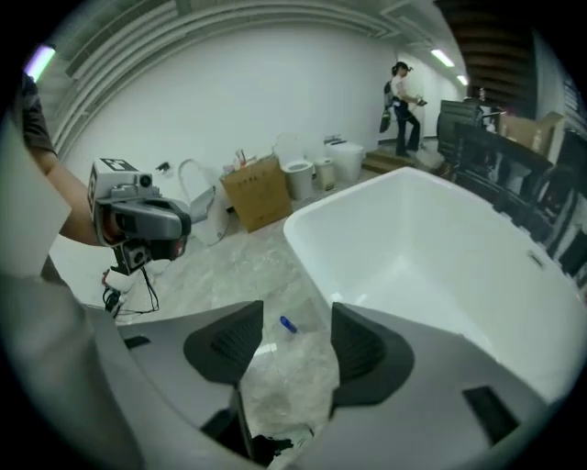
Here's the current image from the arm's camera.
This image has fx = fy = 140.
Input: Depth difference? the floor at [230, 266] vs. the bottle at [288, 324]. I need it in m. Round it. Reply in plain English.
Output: The floor at [230, 266] is more remote from the camera than the bottle at [288, 324] by 0.6 m.
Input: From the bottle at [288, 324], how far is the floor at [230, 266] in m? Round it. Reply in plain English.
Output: The floor at [230, 266] lies at a distance from the bottle at [288, 324] of about 0.8 m.
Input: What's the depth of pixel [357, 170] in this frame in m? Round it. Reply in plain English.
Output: Measured from the camera, pixel [357, 170] is 1.8 m away.
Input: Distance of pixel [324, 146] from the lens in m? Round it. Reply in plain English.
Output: Pixel [324, 146] has a depth from the camera of 2.0 m.
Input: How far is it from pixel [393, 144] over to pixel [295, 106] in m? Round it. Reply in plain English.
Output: distance from pixel [393, 144] to pixel [295, 106] is roughly 2.1 m
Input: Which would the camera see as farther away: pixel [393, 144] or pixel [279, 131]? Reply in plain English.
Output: Comparing pixel [279, 131] and pixel [393, 144], the more distant object is pixel [393, 144].
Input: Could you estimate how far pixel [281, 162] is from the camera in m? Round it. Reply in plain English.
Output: In camera coordinates, pixel [281, 162] has a depth of 1.7 m.
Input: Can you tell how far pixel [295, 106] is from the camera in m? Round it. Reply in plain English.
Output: Pixel [295, 106] has a depth from the camera of 1.5 m.
